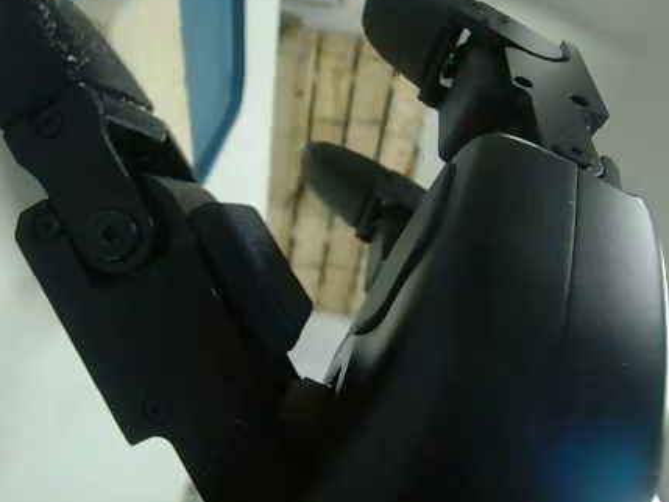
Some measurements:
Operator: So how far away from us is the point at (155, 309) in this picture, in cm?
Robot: 7.1 centimeters or so.
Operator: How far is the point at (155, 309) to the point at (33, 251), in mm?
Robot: Looks like 21 millimeters.
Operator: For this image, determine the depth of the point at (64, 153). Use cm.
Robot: I'd say 6.9 centimeters.
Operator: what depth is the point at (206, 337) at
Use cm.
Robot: That's 7.1 centimeters.
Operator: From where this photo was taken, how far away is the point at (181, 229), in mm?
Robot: Depth: 71 millimeters.
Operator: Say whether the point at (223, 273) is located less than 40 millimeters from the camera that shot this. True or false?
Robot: False.
